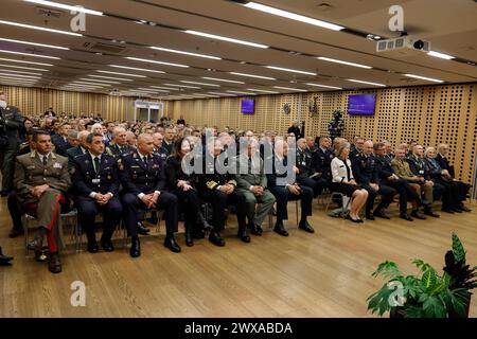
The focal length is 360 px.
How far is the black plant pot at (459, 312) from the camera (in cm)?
237.5
